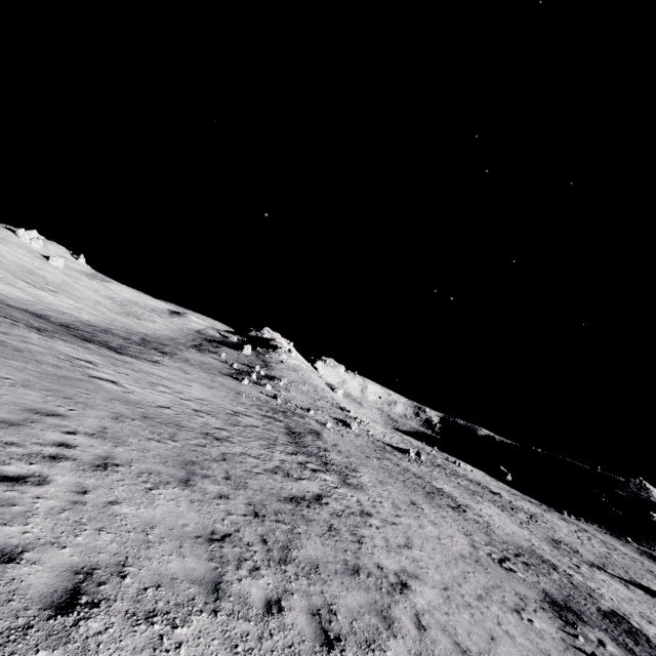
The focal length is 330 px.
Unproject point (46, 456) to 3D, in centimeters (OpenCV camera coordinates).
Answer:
(-578, 264, 674)

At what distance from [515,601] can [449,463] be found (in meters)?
68.5

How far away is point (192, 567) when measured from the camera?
18.6 feet

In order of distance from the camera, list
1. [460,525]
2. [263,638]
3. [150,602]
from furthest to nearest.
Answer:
[460,525] → [263,638] → [150,602]

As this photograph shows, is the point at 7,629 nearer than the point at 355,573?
Yes

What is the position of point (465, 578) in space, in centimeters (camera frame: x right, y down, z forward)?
(533, 968, 1267)

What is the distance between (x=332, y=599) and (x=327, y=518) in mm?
5072

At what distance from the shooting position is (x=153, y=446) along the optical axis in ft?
34.0

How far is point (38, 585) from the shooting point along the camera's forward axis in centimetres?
389

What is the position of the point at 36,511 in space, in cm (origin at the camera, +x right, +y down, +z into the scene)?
(-451, 285, 508)

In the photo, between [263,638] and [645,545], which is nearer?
[263,638]

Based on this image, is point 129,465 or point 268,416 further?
point 268,416

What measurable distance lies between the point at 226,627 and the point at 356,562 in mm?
5763

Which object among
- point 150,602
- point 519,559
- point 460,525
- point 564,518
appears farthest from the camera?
point 564,518

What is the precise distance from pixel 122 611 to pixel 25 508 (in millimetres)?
2375

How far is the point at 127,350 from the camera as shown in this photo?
3584cm

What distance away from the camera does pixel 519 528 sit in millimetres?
33625

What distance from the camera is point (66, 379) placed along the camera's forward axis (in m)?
12.6

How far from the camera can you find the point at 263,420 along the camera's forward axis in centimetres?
2752

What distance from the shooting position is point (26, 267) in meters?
61.4

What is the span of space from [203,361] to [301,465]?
4928 cm

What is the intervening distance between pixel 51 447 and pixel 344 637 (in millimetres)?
7147

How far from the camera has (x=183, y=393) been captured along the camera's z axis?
22938mm
